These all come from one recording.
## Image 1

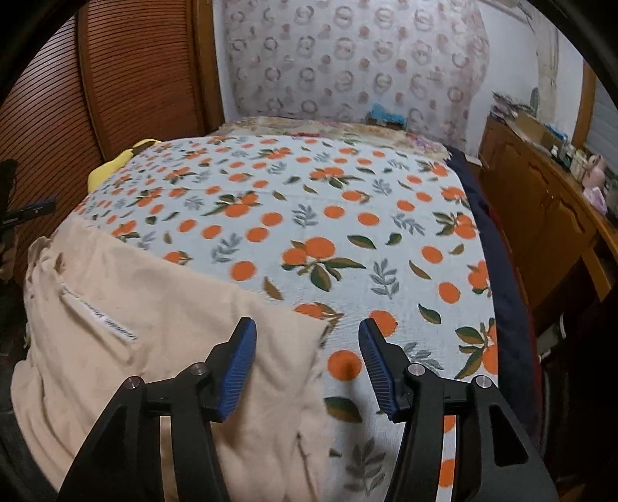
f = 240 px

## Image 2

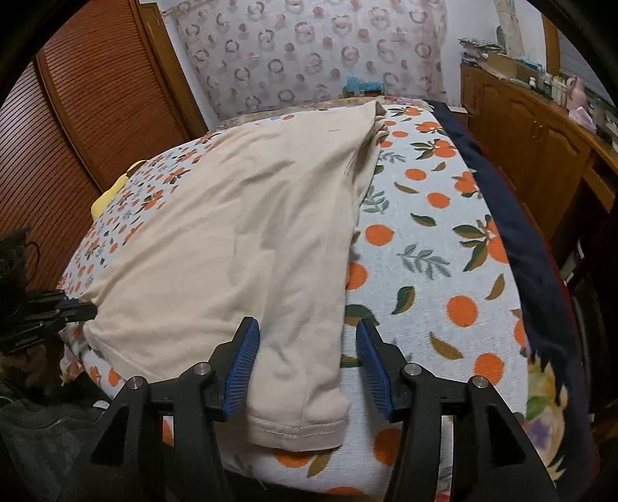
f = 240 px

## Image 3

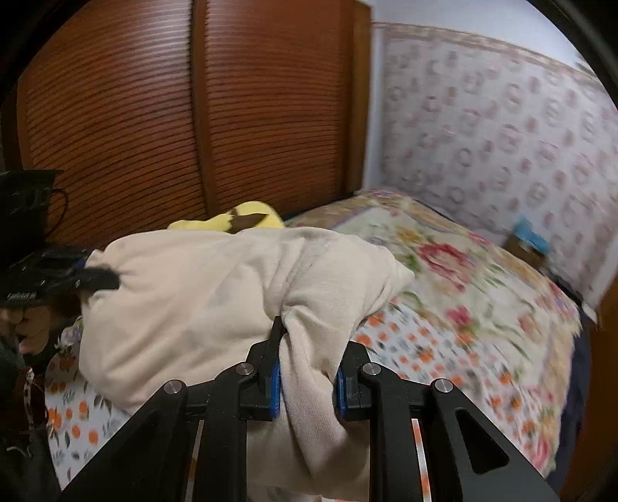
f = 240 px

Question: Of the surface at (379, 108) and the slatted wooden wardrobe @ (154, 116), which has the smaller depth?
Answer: the slatted wooden wardrobe @ (154, 116)

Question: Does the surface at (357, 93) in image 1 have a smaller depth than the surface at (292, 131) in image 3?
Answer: no

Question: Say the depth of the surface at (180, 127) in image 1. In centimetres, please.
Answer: approx. 100 centimeters

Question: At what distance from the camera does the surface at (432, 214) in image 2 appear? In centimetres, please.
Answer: approx. 18 centimeters

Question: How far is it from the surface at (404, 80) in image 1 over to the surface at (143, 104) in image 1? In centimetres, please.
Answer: approx. 174 centimeters

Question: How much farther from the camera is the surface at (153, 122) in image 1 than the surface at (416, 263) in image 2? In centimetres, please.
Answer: 66 centimeters

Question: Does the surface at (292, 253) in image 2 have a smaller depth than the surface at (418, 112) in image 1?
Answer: yes

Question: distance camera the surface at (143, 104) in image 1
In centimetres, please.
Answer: approx. 71 centimeters

